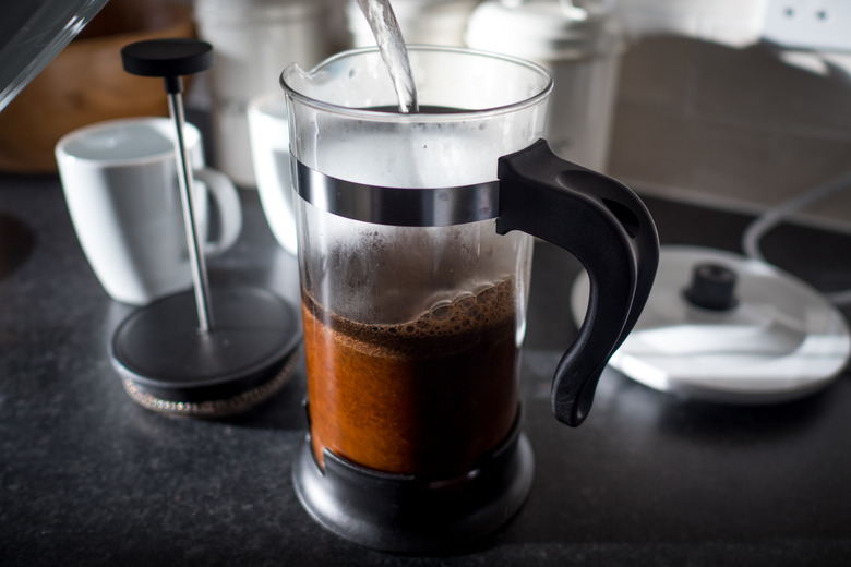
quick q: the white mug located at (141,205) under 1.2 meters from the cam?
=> Yes.
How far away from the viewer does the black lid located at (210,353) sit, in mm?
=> Looks like 611 millimeters.
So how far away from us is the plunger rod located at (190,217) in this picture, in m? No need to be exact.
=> That's 0.60 meters.
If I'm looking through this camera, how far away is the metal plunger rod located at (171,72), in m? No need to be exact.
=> About 0.54 meters from the camera.
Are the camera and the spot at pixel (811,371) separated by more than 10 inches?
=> Yes.
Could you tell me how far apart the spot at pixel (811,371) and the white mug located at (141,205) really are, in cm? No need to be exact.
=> 40 centimeters
